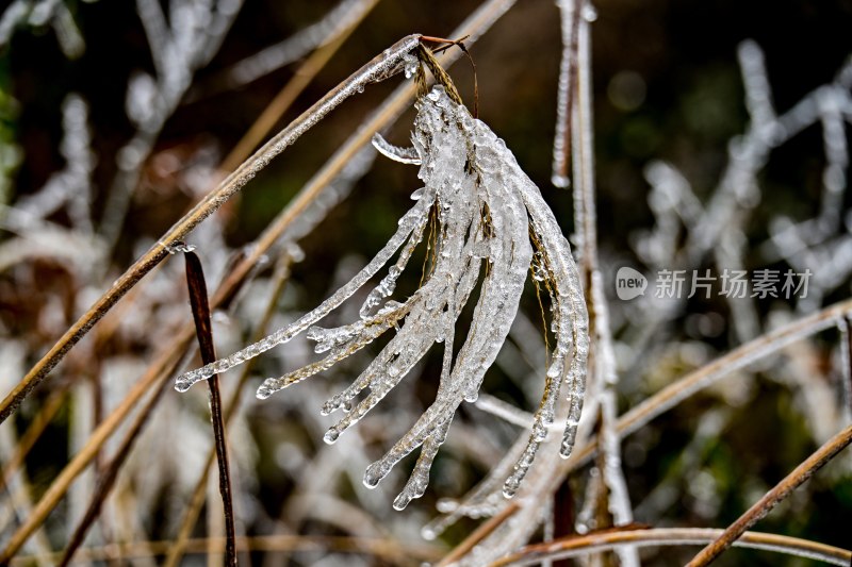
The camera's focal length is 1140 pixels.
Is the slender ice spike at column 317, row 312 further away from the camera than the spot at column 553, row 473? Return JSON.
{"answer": false}
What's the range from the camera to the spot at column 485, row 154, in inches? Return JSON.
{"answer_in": 15.2}
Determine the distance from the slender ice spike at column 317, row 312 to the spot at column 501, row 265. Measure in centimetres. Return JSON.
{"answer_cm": 6.5}
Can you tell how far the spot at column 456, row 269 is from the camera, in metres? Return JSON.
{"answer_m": 0.395}
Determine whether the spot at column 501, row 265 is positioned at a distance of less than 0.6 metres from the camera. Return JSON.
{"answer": true}
